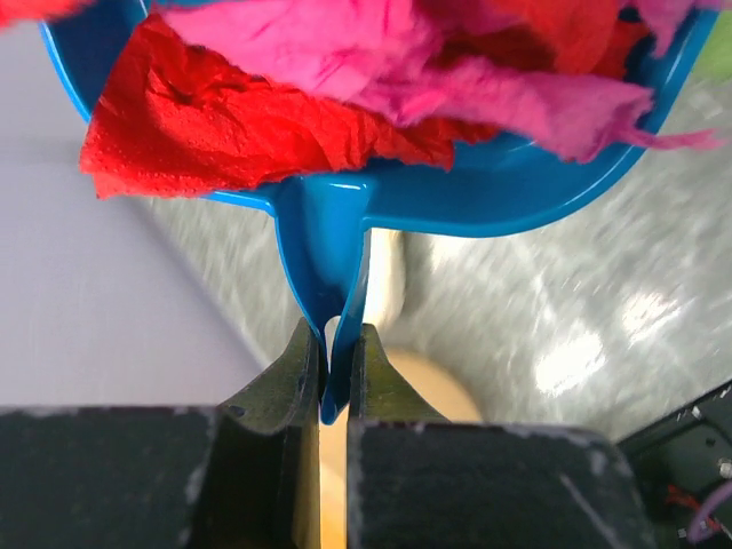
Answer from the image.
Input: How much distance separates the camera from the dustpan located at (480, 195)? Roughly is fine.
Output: 9 centimetres.
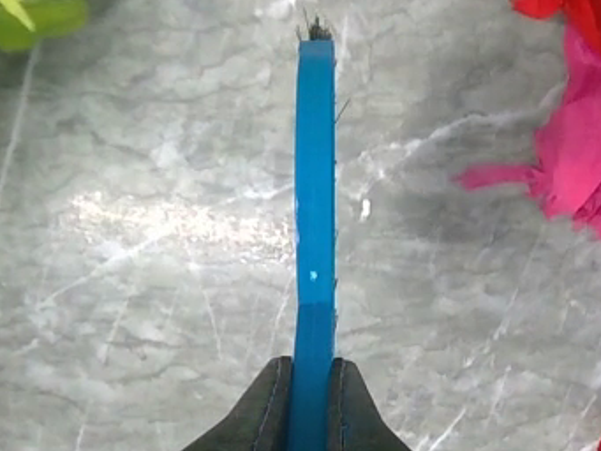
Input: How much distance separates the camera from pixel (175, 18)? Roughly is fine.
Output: 28 centimetres.
